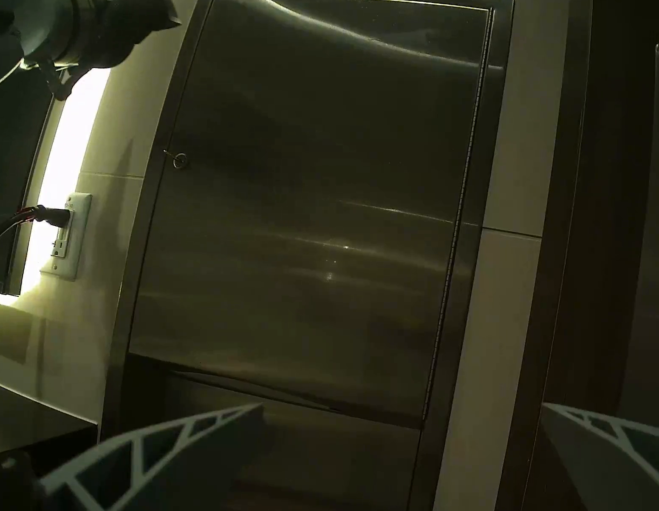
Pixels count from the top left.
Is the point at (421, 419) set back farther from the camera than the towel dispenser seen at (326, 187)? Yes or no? No
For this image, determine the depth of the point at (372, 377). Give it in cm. Around 43.2 cm
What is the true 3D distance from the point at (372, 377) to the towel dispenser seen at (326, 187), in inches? Around 8.7 in
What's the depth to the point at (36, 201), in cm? Around 61.5 cm
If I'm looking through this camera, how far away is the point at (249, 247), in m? Around 0.509 m
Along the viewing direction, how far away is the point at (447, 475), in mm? Around 422 mm
